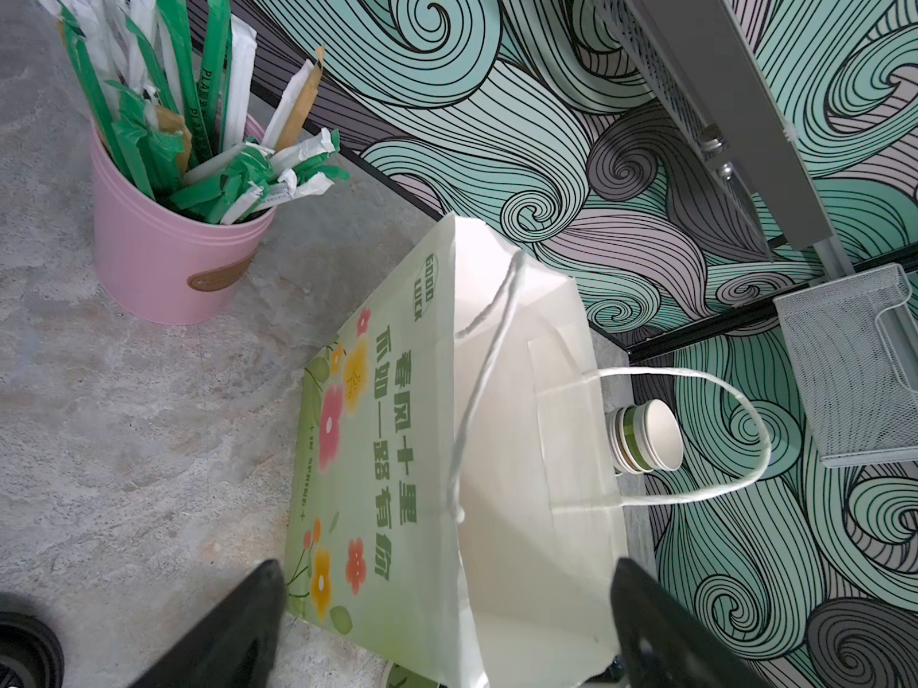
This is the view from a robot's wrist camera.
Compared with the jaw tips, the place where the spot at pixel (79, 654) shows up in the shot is lower.
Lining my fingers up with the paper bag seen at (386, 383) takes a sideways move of 1.4 inches left.
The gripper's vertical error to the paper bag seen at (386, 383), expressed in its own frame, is 1.2 inches down.
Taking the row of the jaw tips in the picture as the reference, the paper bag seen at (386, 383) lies above it.
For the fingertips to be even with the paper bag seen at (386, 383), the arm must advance 5.5 inches.
